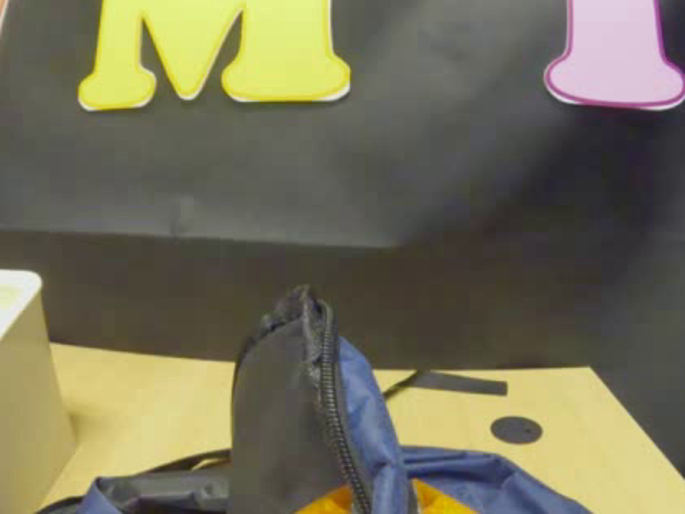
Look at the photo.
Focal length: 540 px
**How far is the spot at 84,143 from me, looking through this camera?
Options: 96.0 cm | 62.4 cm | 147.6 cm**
62.4 cm

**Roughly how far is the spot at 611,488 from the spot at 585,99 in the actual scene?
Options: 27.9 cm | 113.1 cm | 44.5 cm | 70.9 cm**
44.5 cm

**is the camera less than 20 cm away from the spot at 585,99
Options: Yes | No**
No

